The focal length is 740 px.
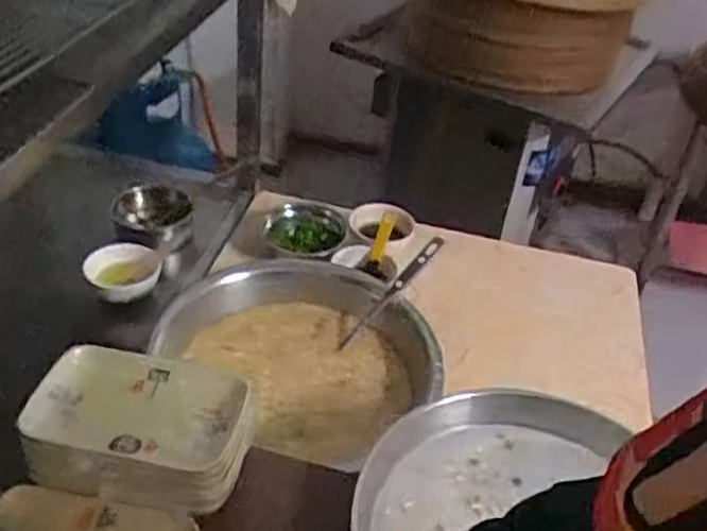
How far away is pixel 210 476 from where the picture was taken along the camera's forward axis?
0.64 metres

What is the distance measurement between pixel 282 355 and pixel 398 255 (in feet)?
1.03

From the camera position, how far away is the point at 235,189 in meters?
1.36

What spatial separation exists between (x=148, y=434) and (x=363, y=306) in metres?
0.46

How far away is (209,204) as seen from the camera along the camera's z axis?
134.4 centimetres

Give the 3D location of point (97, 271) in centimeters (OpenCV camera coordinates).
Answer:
(-37.6, 0.9, 108.7)

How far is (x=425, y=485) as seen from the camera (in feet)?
2.45

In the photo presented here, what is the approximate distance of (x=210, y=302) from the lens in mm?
1054

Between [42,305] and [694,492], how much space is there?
3.086ft

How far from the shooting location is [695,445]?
29.2cm

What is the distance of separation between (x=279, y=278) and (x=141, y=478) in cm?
48.0

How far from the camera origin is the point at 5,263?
3.290 feet

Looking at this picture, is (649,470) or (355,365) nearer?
(649,470)

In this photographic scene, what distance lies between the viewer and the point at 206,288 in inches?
41.40

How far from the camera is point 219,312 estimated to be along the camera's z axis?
1.06 m

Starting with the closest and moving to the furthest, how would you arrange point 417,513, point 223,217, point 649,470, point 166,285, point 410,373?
point 649,470, point 417,513, point 410,373, point 166,285, point 223,217

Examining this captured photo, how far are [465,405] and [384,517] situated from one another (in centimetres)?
15.7

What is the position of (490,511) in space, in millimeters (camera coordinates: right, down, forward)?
(136, 243, 733)

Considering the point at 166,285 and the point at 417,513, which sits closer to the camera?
the point at 417,513

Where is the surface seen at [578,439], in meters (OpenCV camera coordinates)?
(0.240, 0.186, 0.794)

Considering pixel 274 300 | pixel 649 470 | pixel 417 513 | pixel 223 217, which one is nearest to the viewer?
pixel 649 470

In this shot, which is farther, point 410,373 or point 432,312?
point 432,312

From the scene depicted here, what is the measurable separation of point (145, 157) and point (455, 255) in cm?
63.8
